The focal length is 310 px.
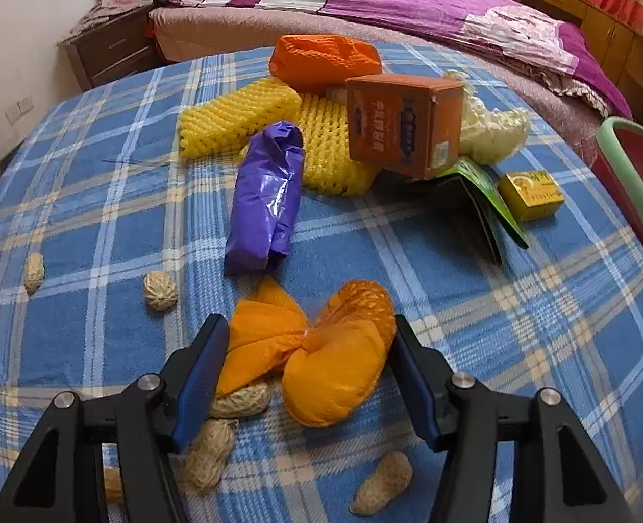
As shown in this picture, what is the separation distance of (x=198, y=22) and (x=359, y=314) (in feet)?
4.37

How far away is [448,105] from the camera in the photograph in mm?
122

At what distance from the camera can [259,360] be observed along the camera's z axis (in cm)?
10.6

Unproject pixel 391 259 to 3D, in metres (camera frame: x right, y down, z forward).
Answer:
(0.034, -0.001, 0.148)

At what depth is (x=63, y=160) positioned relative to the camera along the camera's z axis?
196mm

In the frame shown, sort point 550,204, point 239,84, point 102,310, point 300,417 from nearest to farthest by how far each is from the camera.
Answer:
point 300,417
point 102,310
point 550,204
point 239,84

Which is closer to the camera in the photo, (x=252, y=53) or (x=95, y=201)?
(x=95, y=201)

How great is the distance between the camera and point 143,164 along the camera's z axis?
187 millimetres

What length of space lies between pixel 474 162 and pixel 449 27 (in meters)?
0.68

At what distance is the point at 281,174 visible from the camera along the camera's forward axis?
14.1cm

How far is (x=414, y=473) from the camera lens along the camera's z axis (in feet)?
0.32

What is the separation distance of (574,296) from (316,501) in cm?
16.4

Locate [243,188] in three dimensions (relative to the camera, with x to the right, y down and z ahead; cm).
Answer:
(-3.6, -3.4, 13.9)

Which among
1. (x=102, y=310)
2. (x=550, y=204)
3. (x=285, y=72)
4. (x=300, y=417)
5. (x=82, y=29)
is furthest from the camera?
(x=82, y=29)

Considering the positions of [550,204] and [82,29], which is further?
[82,29]

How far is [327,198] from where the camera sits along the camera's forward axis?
6.62 inches

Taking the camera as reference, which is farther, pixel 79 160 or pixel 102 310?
pixel 79 160

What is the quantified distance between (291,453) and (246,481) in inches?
0.82

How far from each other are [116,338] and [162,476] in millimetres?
99

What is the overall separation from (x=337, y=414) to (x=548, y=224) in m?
0.17

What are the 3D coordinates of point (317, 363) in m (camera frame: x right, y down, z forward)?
(-0.001, 0.033, 0.097)

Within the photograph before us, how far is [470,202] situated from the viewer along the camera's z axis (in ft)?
0.55

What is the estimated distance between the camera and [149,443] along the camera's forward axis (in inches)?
2.12
